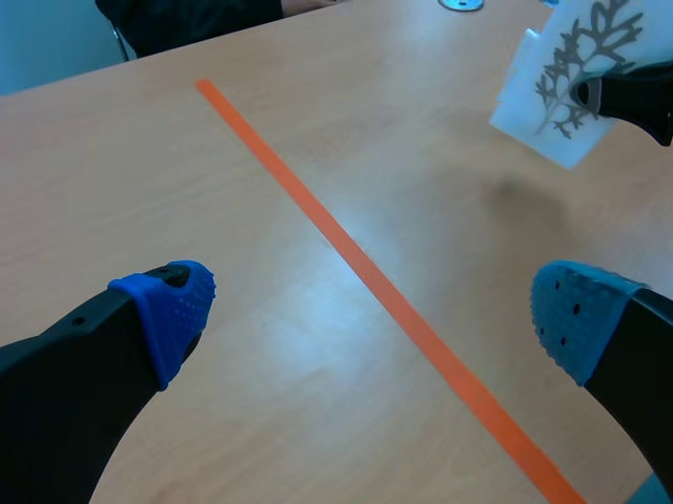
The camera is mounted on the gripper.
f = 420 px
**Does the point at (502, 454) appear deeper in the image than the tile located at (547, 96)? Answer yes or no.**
No

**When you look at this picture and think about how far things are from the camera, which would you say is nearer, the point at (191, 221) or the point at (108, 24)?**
The point at (191, 221)

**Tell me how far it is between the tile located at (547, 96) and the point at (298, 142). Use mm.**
238 millimetres

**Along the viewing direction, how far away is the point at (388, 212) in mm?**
389 millimetres

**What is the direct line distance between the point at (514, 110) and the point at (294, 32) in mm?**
329 millimetres

